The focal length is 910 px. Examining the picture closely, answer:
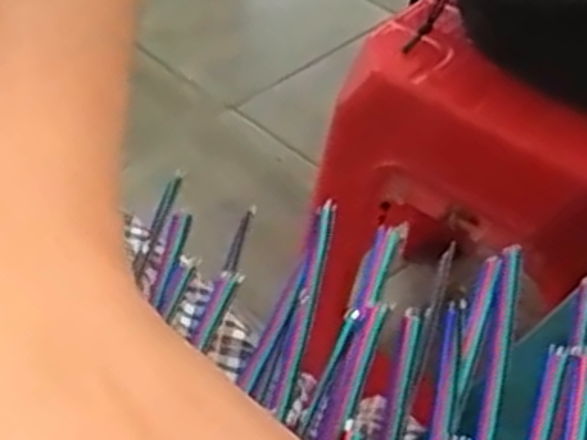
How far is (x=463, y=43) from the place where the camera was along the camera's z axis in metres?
0.75

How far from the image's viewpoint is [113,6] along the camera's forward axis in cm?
21.6

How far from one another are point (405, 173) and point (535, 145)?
0.11m

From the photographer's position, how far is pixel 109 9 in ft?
0.70

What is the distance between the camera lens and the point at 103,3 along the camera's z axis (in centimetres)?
21.3

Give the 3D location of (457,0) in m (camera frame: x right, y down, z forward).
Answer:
(0.129, -0.174, 0.735)

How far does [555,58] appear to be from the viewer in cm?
68.4

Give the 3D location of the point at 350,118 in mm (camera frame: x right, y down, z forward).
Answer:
(47, -86, 776)

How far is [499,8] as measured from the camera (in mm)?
693

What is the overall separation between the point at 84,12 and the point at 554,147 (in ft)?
1.68

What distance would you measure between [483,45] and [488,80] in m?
0.03

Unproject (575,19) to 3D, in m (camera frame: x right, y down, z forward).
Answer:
(0.193, -0.138, 0.646)

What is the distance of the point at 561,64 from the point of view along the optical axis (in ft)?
2.25

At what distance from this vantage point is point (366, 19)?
1.75 metres

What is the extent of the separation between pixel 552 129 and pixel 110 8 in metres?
0.52

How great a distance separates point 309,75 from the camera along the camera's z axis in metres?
1.61
